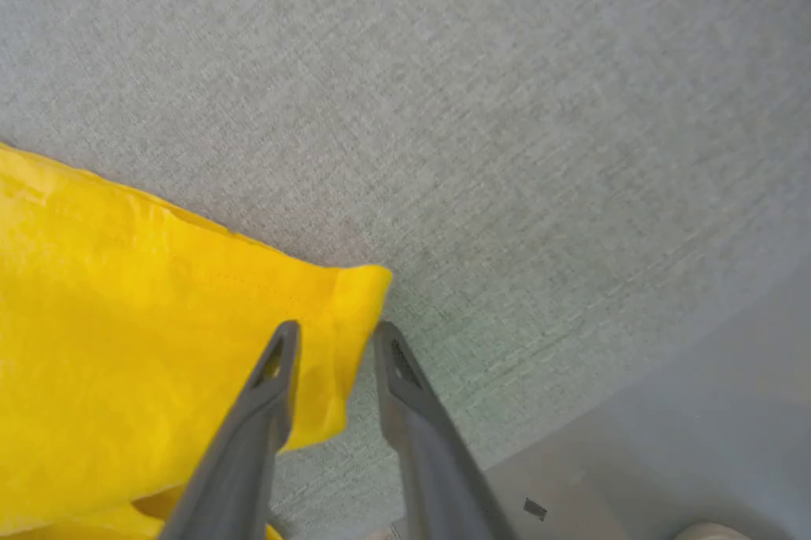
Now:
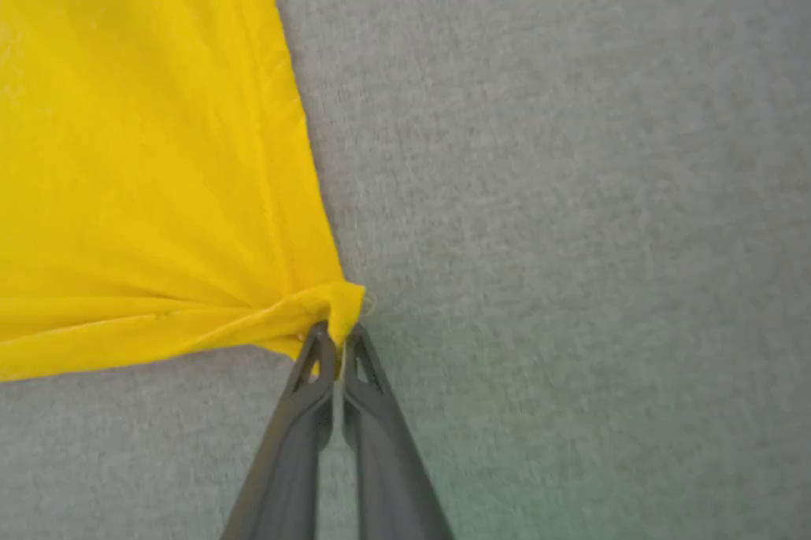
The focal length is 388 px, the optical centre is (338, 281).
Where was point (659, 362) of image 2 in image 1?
[279, 171]
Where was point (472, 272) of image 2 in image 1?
[149, 176]
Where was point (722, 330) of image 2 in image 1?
[310, 127]
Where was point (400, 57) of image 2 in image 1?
[72, 62]
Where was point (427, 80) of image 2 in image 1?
[90, 68]
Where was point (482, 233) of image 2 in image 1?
[147, 147]
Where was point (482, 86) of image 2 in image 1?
[122, 53]
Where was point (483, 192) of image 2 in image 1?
[140, 120]
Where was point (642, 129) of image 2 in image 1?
[222, 26]
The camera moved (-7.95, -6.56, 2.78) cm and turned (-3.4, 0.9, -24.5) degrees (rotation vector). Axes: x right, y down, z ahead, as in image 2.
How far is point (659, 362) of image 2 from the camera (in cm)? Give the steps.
Same point in image 1: (279, 171)
Lens distortion: too large to triangulate
Depth by eye ≈ 9.1 cm
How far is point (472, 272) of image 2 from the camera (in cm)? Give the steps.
Same point in image 1: (149, 176)
Lens distortion: small
With the camera's turn undone = (149, 176) rotated by (3.4, -0.9, 24.5) degrees = (205, 78)
Shift in x = 205 - 472 = -267 px
Pixels from centre = 205 - 338 = -133 px
Depth = (focal length * move right - pixels from centre * move ahead) / shift = (388 * (-7.95) - (-133) * 2.78) / (-267) = (-3084.6 - (-369.74)) / (-267) = -2714.86 / (-267) = 10.2 cm
